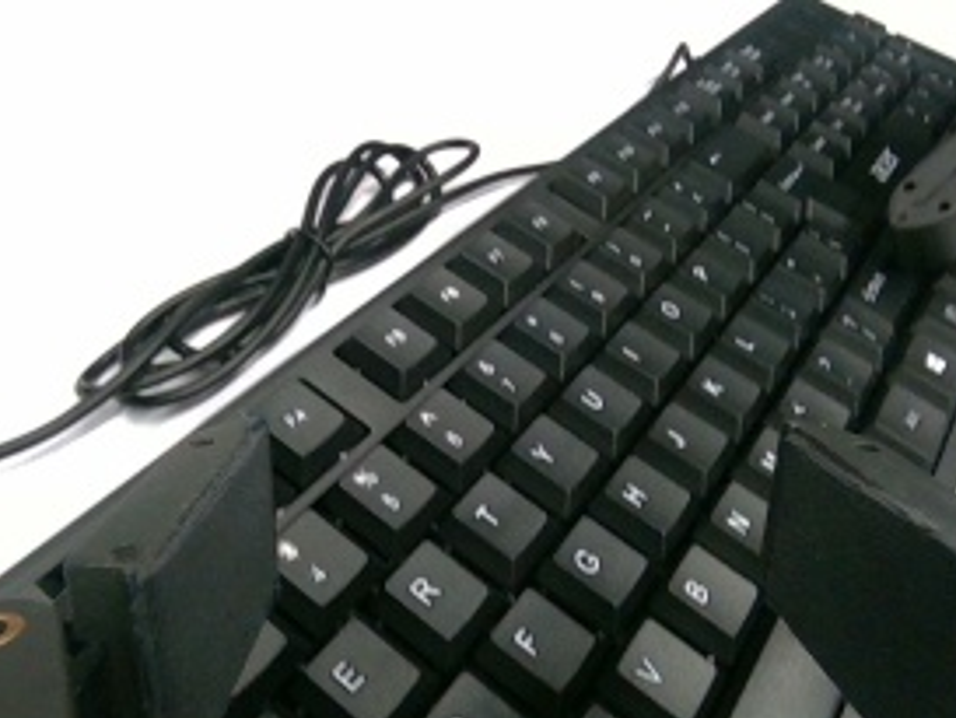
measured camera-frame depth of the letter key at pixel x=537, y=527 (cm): 14.0
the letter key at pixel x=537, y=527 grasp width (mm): 17
